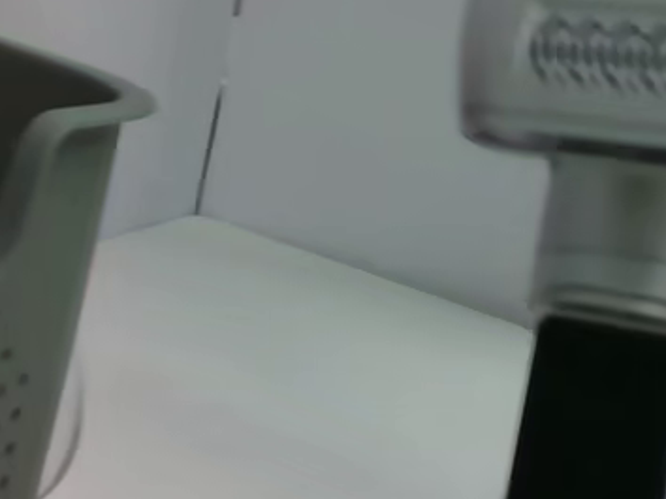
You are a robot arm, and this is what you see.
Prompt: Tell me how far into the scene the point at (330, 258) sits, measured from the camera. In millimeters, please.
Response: 885

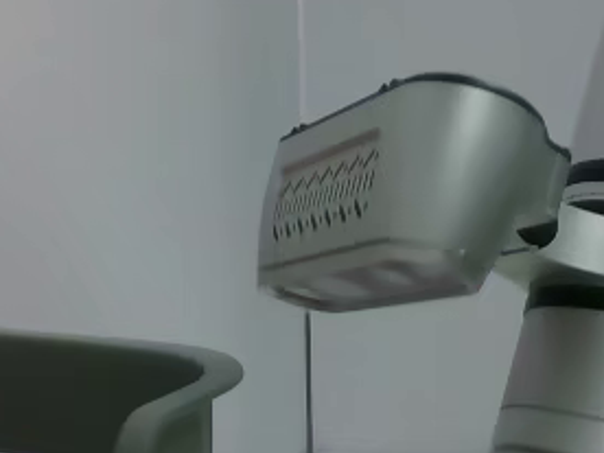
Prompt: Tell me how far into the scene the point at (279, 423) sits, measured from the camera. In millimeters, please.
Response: 903

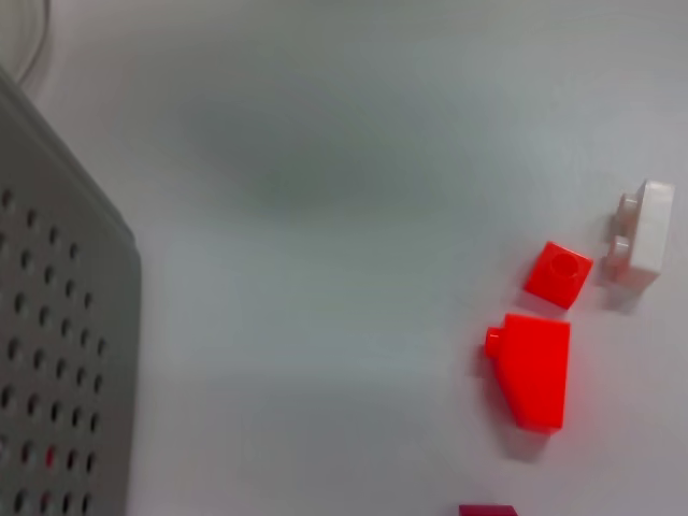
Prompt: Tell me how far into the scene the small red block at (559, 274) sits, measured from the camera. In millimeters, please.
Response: 206

